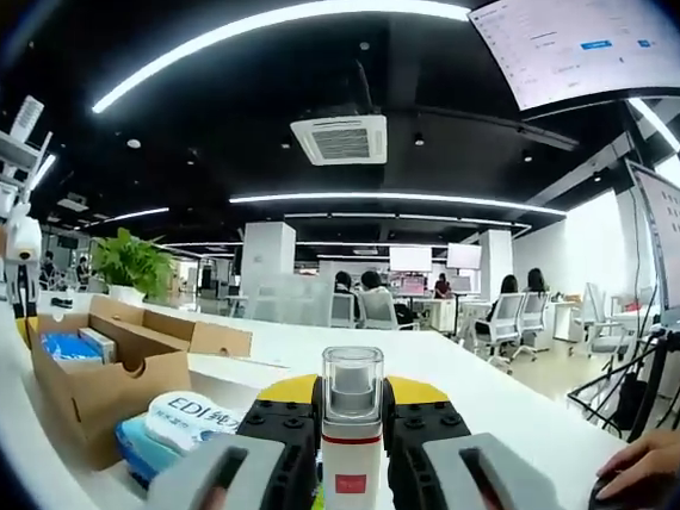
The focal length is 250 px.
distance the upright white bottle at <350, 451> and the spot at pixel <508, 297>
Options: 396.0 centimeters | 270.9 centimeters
270.9 centimeters
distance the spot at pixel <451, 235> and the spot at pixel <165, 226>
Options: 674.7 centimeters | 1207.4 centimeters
674.7 centimeters
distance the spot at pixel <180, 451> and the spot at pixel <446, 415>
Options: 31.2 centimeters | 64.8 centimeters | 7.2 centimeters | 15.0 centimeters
15.0 centimeters
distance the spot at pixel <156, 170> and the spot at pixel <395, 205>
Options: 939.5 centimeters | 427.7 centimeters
427.7 centimeters
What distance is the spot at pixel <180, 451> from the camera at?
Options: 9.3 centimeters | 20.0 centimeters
9.3 centimeters
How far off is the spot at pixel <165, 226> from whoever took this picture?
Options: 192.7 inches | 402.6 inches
192.7 inches
